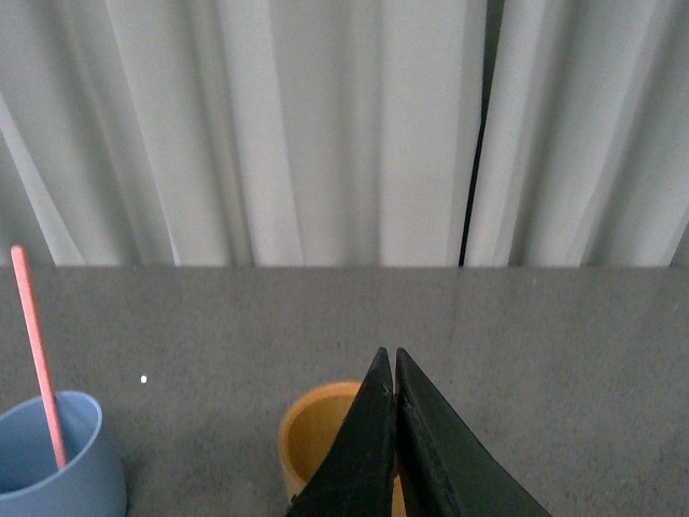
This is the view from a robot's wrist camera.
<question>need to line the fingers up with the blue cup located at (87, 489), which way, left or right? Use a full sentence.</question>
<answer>To reach the blue cup located at (87, 489), the hand has to go left.</answer>
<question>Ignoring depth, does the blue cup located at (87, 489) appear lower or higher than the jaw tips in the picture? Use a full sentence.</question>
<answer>The blue cup located at (87, 489) is lower in the picture.</answer>
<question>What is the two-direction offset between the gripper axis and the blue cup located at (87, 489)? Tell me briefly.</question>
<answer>Shift 175 millimeters to the left and 195 millimeters down.</answer>
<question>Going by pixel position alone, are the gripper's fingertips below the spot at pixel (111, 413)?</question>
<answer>No.</answer>
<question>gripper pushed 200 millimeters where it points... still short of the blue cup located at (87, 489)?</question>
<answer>no</answer>
